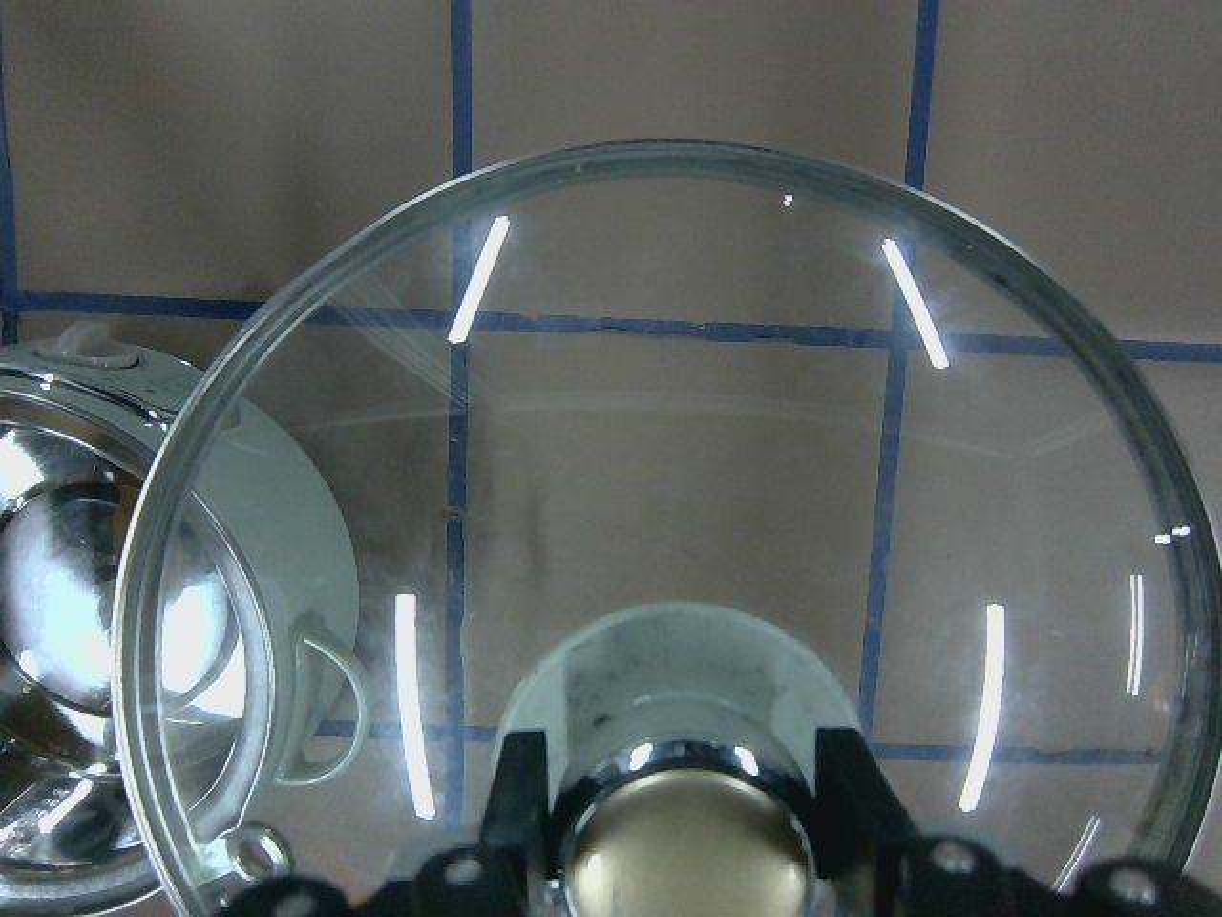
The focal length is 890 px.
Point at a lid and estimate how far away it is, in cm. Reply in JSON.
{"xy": [690, 434], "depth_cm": 48.4}
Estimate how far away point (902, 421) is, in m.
0.482
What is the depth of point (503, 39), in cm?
44.9
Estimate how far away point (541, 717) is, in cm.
16.0
